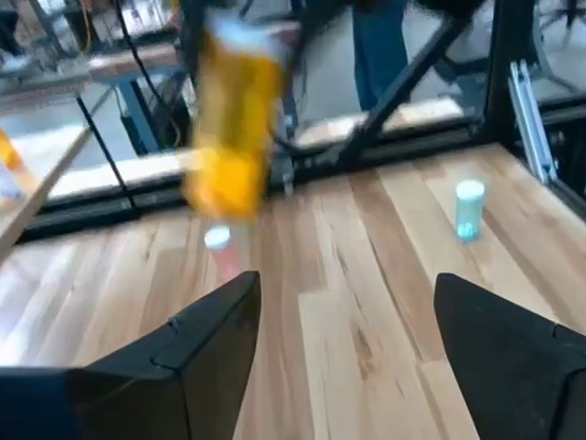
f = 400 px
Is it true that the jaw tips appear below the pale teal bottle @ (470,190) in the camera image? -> yes
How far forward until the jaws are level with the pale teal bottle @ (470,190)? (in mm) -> 283 mm
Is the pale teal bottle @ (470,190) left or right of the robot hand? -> right
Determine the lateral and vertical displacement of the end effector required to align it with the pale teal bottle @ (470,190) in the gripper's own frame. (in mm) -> right: 138 mm, down: 47 mm
